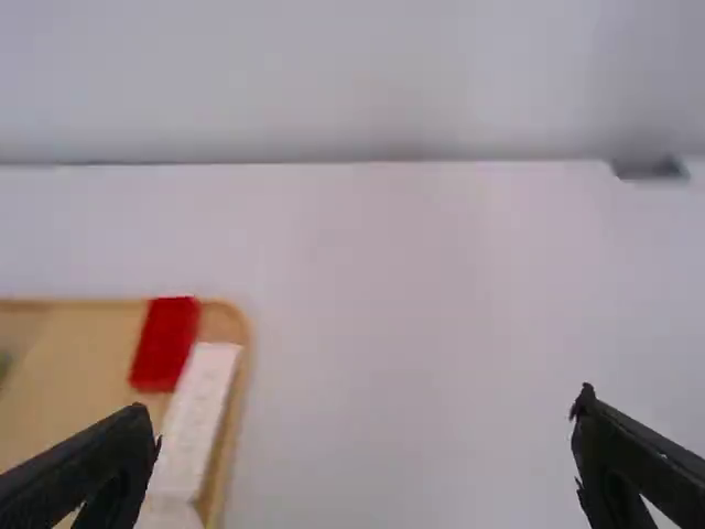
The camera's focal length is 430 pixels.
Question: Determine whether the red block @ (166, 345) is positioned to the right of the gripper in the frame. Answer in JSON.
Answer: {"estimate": false}

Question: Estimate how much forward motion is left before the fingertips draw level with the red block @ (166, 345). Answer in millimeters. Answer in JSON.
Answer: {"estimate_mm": 168}

